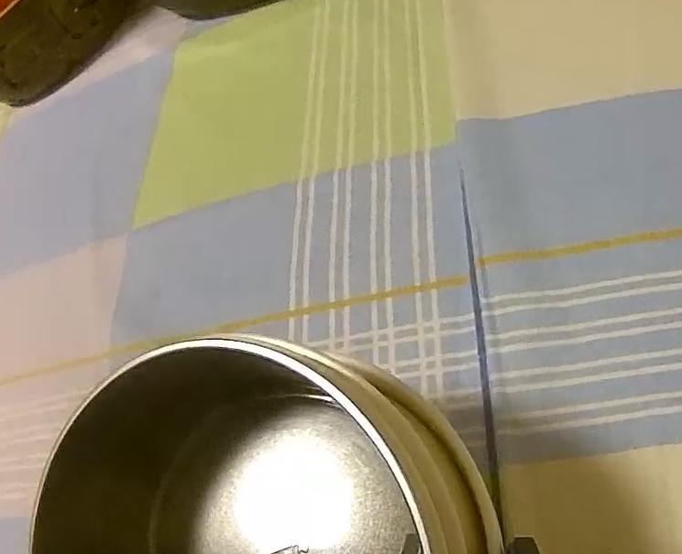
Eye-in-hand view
Looking at this photo, what's the depth of point 603,104?
[A] 26.5 cm
[B] 8.3 cm
[C] 4.7 cm
[D] 14.8 cm
Answer:
A
which one is more distant point 286,142 or point 202,360
[A] point 286,142
[B] point 202,360
Answer:
A
Compute the norm of the vector from point 310,65 to point 440,29.
[A] 7.2 cm
[B] 12.4 cm
[C] 21.3 cm
Answer:
A
